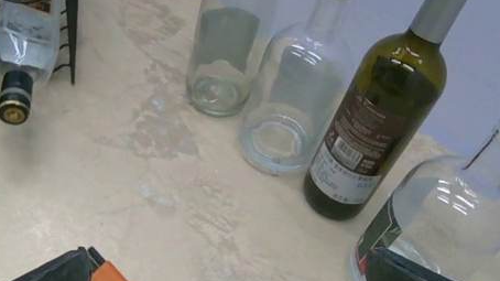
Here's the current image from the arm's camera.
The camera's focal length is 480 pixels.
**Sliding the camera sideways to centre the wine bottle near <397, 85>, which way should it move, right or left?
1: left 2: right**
2

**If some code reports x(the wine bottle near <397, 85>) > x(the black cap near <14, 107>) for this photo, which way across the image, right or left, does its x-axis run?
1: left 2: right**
2

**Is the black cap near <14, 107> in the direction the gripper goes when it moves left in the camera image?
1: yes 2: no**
1

